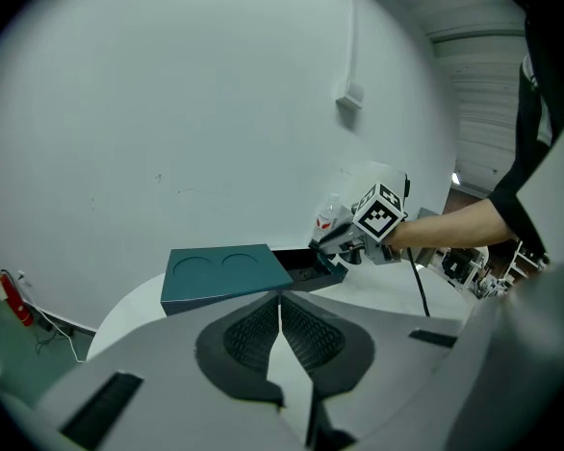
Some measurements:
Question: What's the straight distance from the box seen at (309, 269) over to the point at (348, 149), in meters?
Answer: 0.445

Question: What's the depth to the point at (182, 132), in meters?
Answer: 0.279

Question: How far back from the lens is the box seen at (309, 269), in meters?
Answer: 0.457

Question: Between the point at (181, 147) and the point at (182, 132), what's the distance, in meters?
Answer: 0.040

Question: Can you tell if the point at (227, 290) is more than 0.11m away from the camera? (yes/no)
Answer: yes

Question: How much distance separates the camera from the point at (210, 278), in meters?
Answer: 0.243

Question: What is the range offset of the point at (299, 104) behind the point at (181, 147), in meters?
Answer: 0.053

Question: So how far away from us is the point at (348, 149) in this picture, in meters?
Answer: 0.463

